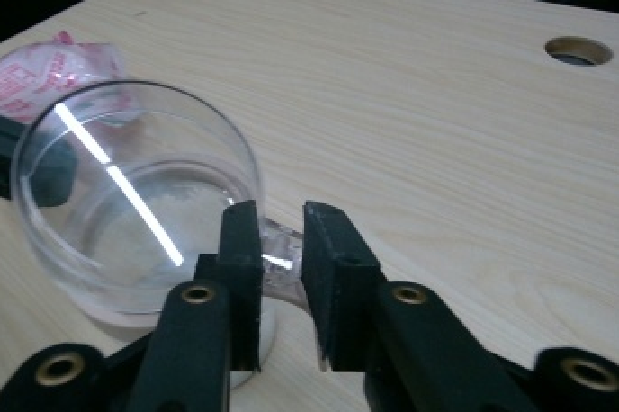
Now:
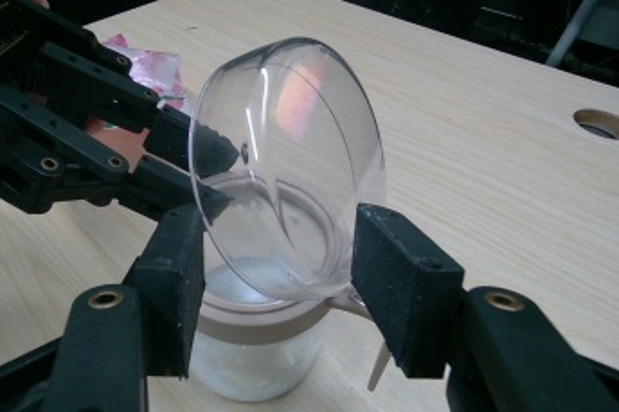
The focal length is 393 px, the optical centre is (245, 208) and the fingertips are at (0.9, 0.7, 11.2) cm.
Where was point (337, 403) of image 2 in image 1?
[297, 387]
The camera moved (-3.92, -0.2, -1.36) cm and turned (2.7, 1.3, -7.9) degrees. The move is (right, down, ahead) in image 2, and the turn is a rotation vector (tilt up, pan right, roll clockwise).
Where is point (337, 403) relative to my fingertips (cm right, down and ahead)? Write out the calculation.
In image 1: (297, 387)
Lens distortion: small
With the camera's turn undone = (297, 387) rotated by (-2.7, -1.3, 7.9) degrees = (262, 414)
Parallax in x = 262 - 337 = -75 px
Pixels from centre = 262 - 245 = 17 px
Depth = (focal length * move right - pixels from centre * move ahead) / parallax = (393 * (-3.92) - 17 * (-1.36)) / (-75) = (-1540.56 - (-23.12)) / (-75) = -1517.44 / (-75) = 20.2 cm
Right of the camera = (x - centre x) * depth / focal length = (337 - 245) * 20.2 / 393 = 4.7 cm
Down from the camera = (y - centre y) * depth / focal length = (403 - 208) * 20.2 / 393 = 10.0 cm
From the fingertips = (right, down, depth) - fingertips = (4.7, 10.0, 20.2) - (0.9, 0.7, 11.2) = (3.8, 9.3, 9.0) cm
Would the fingertips close on that exact spot? no
